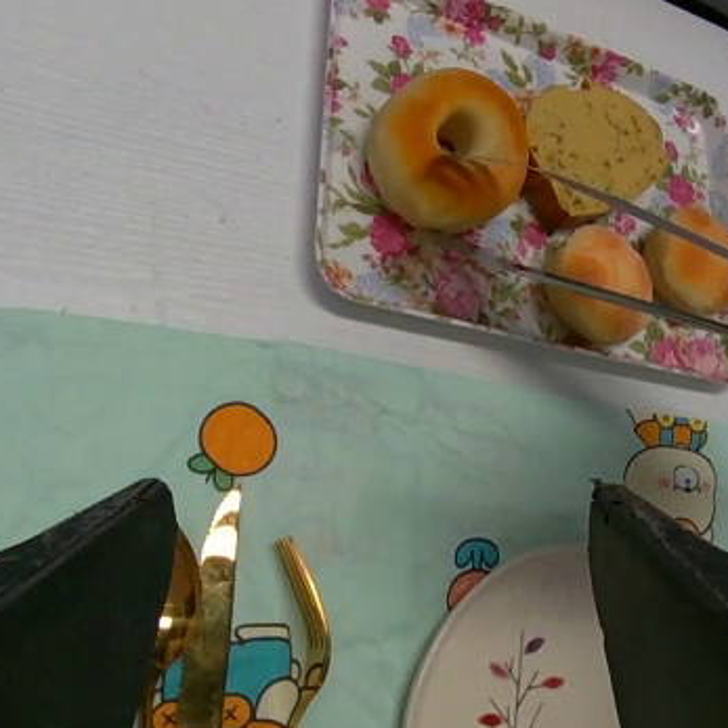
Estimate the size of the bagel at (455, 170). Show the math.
Physical span ≈ 8.3 cm
Endpoints: (420, 75), (476, 225)
Span in the image = sqrt((476 - 420)^2 + (225 - 75)^2) = 160 px
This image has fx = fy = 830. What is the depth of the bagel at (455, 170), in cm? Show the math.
Distance = focal length * physical span / span in the image = 830 * 8.3 / 160 = 43.1 cm
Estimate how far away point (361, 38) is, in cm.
45.7
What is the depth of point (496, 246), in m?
0.464
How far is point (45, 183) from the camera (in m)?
0.361
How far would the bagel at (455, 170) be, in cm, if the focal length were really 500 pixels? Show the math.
Distance = focal length * physical span / span in the image = 500 * 8.3 / 160 = 25.9 cm
